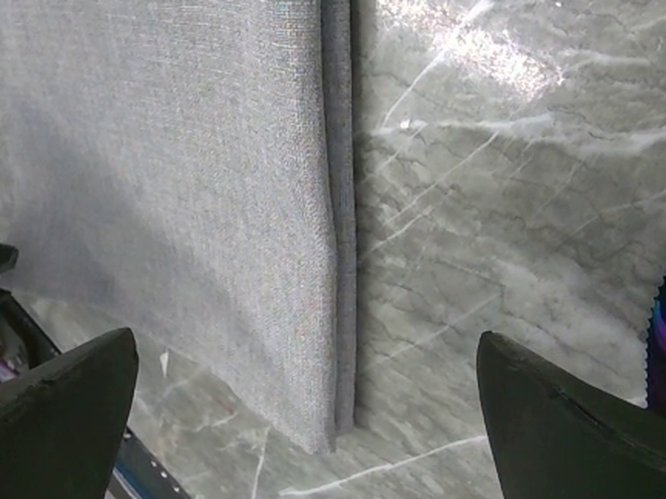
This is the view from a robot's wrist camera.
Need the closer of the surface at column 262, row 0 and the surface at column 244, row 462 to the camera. The surface at column 262, row 0.
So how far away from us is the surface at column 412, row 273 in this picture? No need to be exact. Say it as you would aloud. Twenty centimetres.
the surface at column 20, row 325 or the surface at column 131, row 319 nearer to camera The surface at column 131, row 319.
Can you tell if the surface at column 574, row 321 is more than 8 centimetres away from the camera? Yes.
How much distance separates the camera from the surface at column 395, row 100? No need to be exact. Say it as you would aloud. Seventeen centimetres.
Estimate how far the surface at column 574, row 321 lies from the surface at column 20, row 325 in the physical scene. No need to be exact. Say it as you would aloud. Forty-five centimetres.
